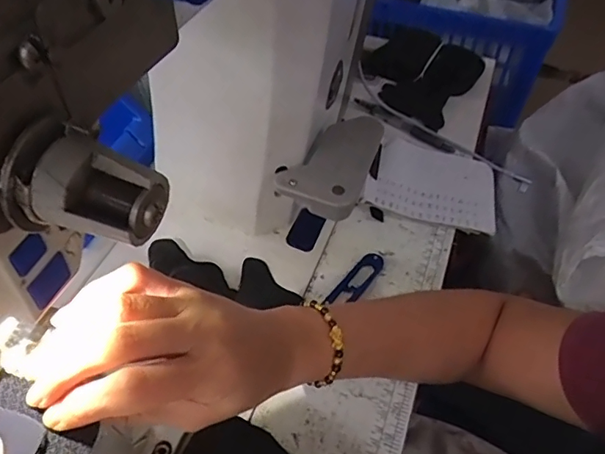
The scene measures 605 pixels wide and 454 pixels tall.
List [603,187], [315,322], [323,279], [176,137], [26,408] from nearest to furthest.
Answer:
[26,408] < [315,322] < [176,137] < [323,279] < [603,187]

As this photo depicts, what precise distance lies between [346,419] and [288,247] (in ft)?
0.55

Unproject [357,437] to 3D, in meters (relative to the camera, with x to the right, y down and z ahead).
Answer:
(0.042, 0.161, 0.378)

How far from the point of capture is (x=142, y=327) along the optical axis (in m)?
0.20

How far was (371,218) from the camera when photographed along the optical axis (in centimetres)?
50.9

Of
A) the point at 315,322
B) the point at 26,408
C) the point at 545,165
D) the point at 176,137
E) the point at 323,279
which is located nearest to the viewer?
the point at 26,408

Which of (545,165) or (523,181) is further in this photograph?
(545,165)

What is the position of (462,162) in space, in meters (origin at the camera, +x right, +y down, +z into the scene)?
(0.178, -0.072, 0.552)

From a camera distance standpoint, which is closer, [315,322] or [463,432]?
[315,322]

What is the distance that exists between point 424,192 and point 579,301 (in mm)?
194

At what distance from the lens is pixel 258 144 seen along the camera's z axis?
401 mm

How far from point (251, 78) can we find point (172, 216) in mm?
184

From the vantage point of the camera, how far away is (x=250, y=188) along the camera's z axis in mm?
440

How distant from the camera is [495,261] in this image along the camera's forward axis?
59.9cm

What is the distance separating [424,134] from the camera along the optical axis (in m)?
0.59

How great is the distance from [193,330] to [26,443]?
7.6 centimetres

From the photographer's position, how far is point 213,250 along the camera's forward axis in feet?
1.55

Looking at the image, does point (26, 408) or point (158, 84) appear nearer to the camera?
point (26, 408)

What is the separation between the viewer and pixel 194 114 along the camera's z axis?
396 millimetres

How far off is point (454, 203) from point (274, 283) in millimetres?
209

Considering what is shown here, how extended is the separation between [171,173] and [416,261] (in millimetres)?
246

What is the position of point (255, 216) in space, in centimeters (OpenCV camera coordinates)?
(-4.5, -1.0, 46.6)

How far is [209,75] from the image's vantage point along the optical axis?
1.195ft
